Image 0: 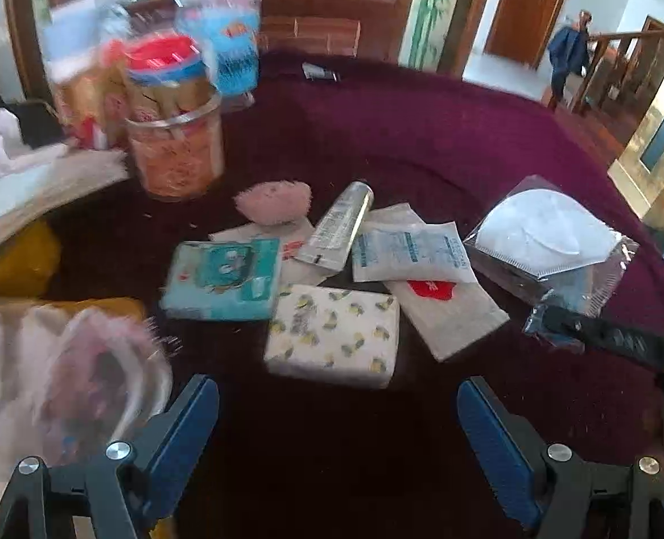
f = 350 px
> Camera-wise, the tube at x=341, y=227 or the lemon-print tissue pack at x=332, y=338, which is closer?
The lemon-print tissue pack
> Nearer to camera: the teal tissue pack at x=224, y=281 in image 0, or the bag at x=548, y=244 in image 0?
The teal tissue pack
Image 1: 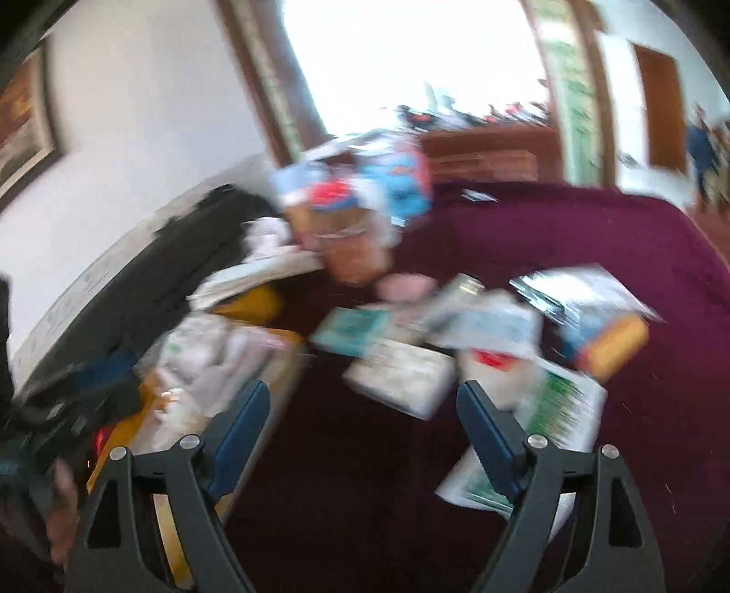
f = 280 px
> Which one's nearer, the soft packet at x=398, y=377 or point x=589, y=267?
The soft packet at x=398, y=377
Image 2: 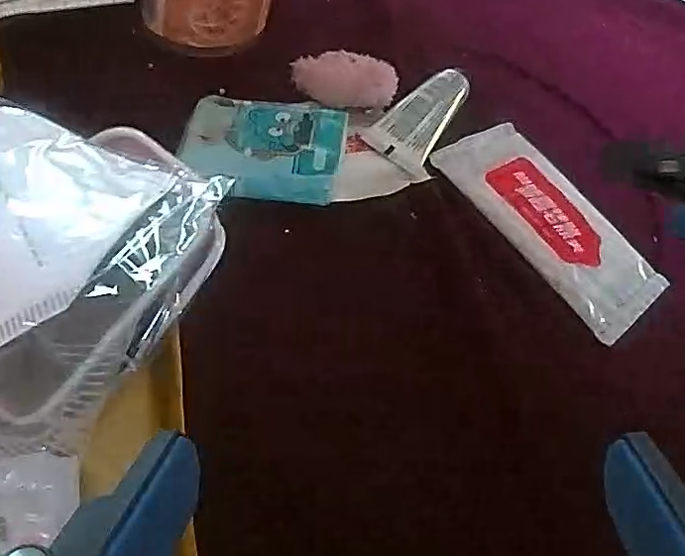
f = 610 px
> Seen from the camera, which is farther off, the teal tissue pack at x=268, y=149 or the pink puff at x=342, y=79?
The pink puff
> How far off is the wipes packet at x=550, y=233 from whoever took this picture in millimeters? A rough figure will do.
308 mm
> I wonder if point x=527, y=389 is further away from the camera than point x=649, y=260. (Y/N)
N
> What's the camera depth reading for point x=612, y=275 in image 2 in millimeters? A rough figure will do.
306 mm
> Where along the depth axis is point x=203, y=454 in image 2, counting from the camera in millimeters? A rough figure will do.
205 mm
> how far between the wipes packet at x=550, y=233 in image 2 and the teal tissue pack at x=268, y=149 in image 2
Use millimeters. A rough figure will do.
152 mm
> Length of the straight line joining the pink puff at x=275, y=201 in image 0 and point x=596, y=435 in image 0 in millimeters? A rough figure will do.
312 mm
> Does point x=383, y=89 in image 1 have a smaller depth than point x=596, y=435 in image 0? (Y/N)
N
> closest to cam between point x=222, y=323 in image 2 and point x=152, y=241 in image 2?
Point x=152, y=241 in image 2
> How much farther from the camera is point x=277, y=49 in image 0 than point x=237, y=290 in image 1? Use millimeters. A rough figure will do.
150 mm
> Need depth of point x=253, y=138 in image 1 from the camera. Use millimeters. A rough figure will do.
1408 mm
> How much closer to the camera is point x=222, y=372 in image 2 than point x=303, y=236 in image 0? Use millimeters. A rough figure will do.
39 mm
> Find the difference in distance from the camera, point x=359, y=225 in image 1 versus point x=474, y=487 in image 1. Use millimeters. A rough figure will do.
201 mm
